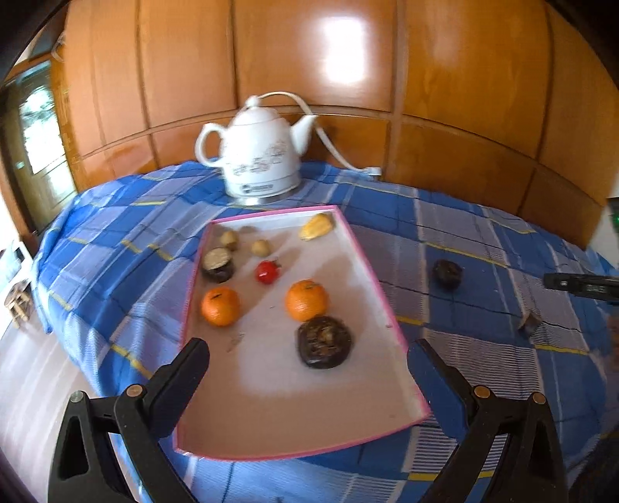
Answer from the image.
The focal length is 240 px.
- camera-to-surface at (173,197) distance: 17.0 in.
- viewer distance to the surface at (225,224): 13.2 in.
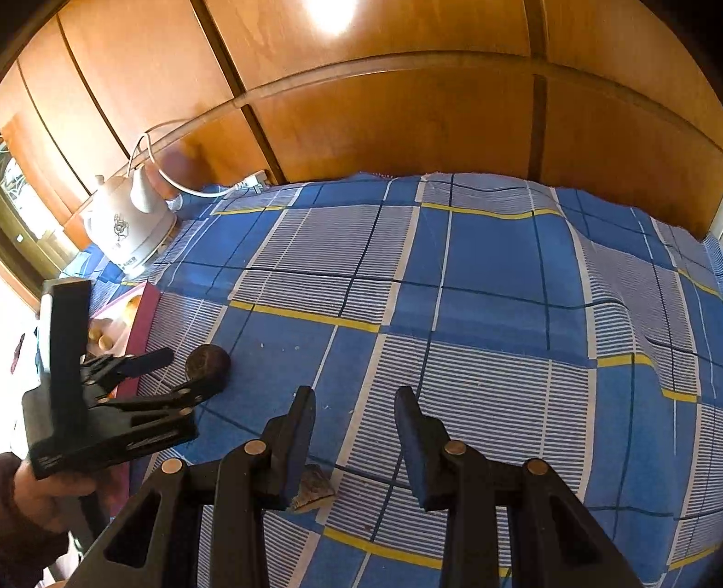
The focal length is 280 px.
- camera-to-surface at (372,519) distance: 5.4 in.
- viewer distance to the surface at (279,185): 17.6 in.
